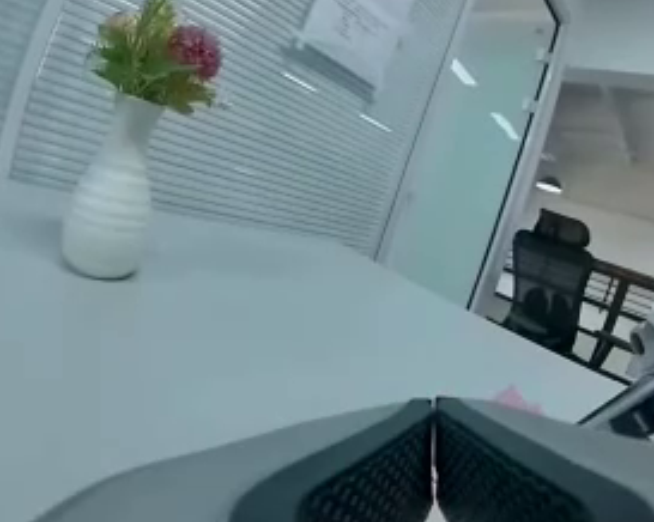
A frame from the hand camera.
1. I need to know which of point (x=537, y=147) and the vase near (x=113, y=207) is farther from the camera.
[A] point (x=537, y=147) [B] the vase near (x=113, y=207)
A
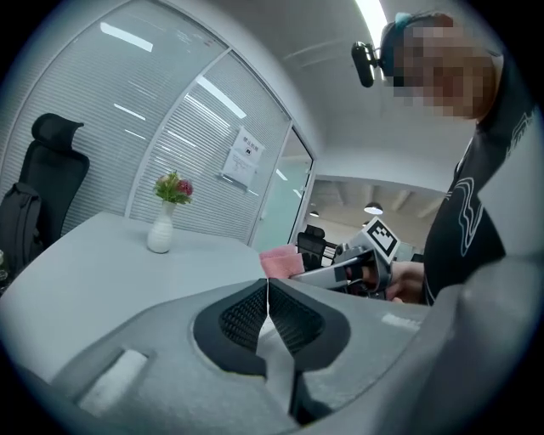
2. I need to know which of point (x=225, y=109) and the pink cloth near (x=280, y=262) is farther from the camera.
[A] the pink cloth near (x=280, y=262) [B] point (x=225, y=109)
B
